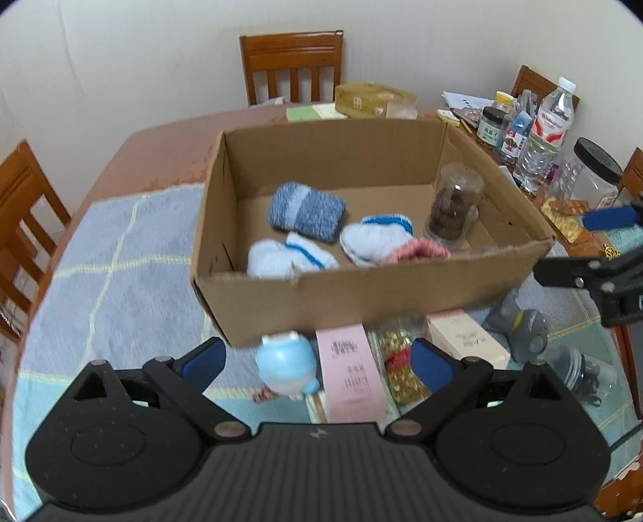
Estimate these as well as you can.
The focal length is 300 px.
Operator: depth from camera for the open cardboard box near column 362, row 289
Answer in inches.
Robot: About 7.6 in.
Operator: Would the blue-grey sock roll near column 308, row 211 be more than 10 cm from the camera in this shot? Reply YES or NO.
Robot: YES.
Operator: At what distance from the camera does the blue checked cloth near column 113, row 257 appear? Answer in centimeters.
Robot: About 32.0 cm.
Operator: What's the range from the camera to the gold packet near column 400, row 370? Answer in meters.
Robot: About 0.208 m.
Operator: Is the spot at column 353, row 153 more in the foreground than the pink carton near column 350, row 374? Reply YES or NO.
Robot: NO.
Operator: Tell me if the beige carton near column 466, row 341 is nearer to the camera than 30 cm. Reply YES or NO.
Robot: YES.
